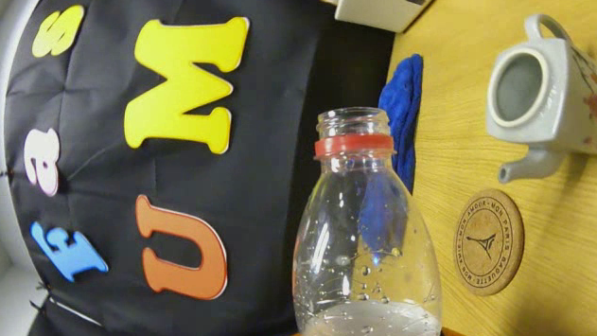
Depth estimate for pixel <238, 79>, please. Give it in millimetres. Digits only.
625
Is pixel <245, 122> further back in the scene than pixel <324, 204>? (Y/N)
Y
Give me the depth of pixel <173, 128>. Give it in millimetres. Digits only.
650
